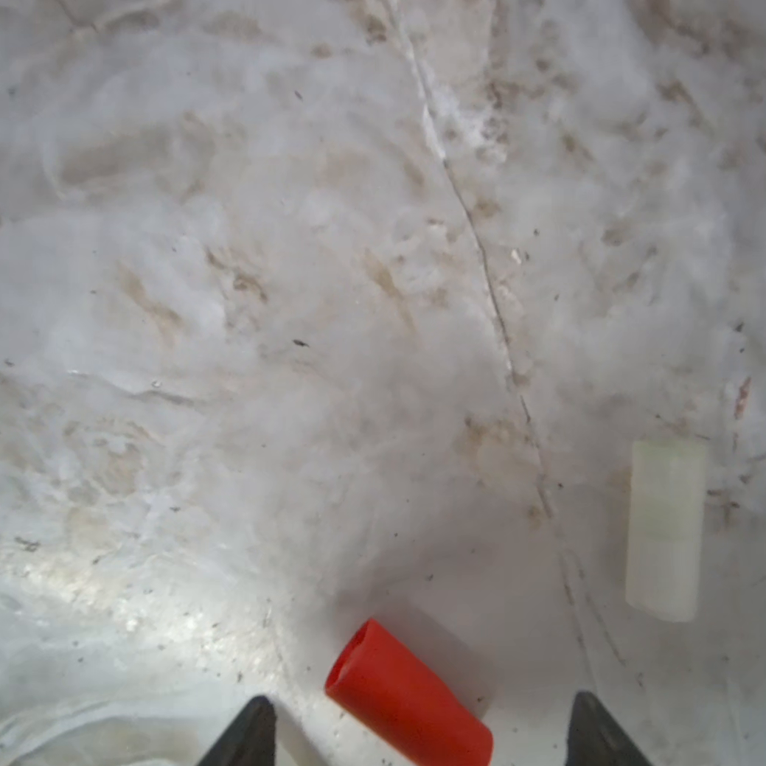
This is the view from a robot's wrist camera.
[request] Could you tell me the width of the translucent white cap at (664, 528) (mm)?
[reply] 18 millimeters
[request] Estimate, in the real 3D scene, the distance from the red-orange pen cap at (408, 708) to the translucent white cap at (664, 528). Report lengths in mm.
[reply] 71 millimeters
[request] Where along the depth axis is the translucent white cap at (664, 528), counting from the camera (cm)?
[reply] 11.7 centimeters
